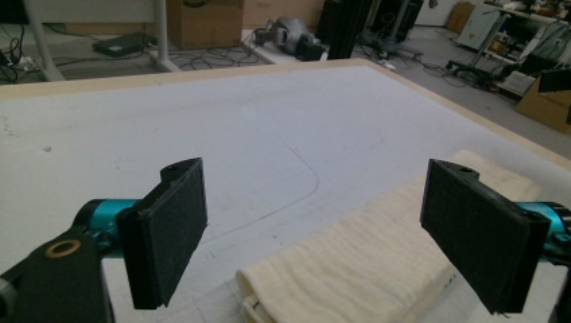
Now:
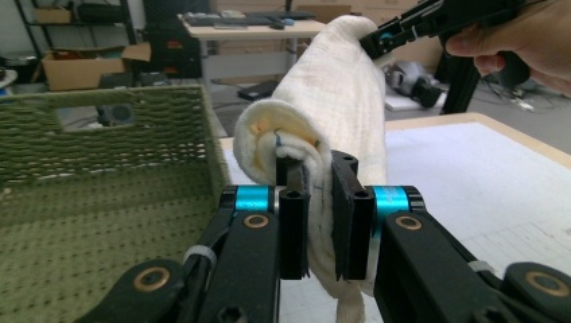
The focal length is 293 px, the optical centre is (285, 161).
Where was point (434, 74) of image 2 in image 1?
[315, 34]
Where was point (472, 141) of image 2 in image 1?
[364, 84]
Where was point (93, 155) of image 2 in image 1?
out of view
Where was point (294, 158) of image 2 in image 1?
moved
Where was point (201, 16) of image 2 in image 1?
out of view
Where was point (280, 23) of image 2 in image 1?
out of view
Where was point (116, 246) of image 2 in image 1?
out of view
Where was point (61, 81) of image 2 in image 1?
out of view
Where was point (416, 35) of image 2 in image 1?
out of view
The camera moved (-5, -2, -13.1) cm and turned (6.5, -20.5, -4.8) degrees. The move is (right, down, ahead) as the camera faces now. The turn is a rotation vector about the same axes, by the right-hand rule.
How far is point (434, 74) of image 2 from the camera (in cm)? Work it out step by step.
Same point in image 1: (315, 34)
Lens distortion: small
Without the rotation = (315, 34) rotated by (-6.5, 20.5, 4.8) degrees = (437, 68)
Shift in y = 68 - 74 = -6 px, too small to triangulate
Estimated depth ≈ 307.6 cm
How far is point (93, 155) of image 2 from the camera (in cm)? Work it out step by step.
Same point in image 1: out of view, so can't triangulate
Estimated depth ≈ 38.1 cm
